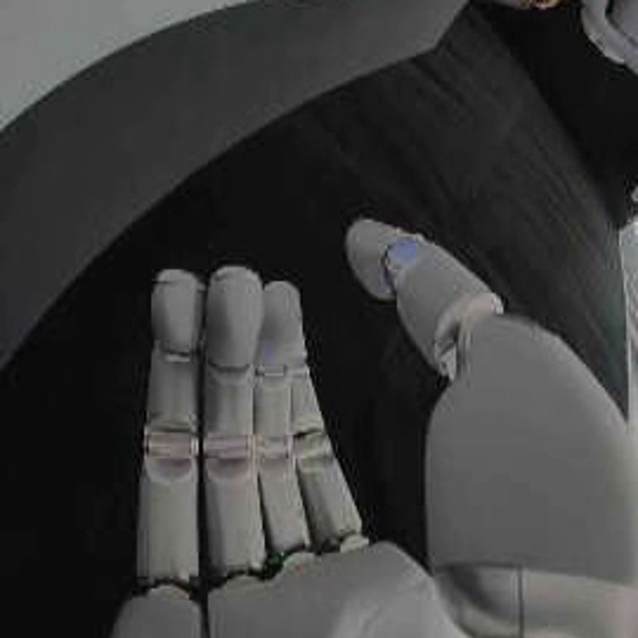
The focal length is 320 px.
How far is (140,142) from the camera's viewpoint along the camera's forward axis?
21.5 centimetres

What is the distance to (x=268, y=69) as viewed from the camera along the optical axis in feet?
0.939

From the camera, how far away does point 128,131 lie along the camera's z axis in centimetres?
19.7

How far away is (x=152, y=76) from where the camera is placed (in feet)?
0.595

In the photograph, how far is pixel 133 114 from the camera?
19.0 centimetres

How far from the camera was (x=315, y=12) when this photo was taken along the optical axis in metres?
0.265

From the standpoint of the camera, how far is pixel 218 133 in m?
0.300

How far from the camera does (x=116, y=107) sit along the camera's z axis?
0.569 ft
